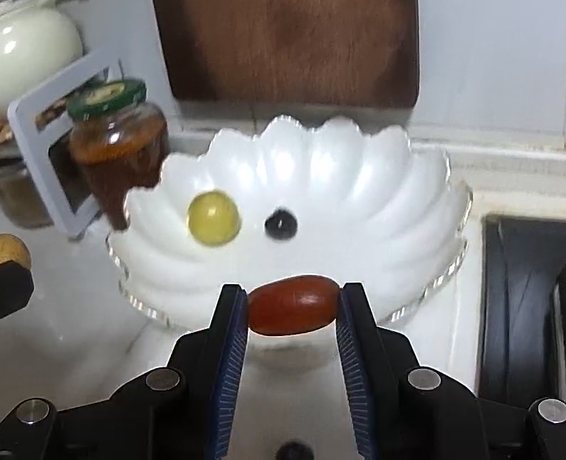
1. Can you tell how far the surface at (34, 354) is from the camera?
33.1 centimetres.
2. How far from the camera would you say the surface at (286, 170) is?
44.9 centimetres.
3. The surface at (409, 402) — depth?
7.4 centimetres.
4. Could you estimate how far the surface at (2, 280) is from the camera?
13.2 centimetres.
5. Give me the range from the camera to the surface at (163, 431).
7.1 centimetres.
6. Are the camera and the surface at (461, 214) less than 20 centimetres apart? Write 1 for yes and 0 for no.
0
